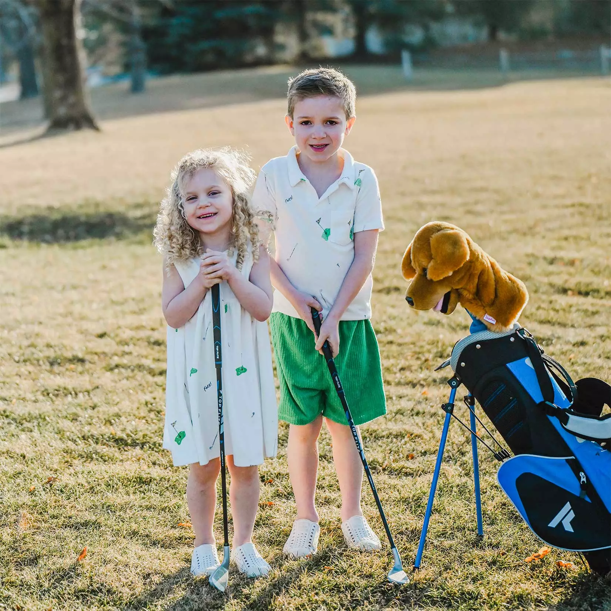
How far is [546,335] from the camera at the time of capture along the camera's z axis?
522 cm

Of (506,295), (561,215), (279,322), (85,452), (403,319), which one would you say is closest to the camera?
(506,295)

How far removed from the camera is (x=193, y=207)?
9.12 feet

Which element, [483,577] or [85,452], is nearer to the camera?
[483,577]

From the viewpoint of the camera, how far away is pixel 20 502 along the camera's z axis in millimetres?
3457

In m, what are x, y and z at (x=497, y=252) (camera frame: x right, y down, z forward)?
(1.90, -0.52, 7.32)

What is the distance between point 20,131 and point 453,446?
2157 centimetres

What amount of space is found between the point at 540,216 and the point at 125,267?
185 inches

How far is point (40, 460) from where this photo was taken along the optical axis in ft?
12.7

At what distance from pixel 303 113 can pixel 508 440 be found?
1441 millimetres

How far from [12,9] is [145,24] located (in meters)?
8.13

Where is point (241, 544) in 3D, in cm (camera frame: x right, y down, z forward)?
(-25, 95, 296)

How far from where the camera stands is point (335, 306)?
2891mm

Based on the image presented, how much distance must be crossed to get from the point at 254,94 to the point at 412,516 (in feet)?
87.7

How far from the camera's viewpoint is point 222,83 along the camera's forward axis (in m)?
31.6

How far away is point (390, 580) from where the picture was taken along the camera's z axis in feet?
9.14

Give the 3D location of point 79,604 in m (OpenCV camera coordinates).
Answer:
(-0.85, 1.12, 2.77)

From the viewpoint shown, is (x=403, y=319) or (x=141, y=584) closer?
(x=141, y=584)

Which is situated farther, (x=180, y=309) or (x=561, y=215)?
(x=561, y=215)

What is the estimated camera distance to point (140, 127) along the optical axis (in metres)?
20.6

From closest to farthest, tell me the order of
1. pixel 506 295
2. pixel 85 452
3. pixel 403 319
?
pixel 506 295, pixel 85 452, pixel 403 319

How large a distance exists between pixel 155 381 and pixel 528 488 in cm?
287

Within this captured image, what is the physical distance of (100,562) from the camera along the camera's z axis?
302 cm
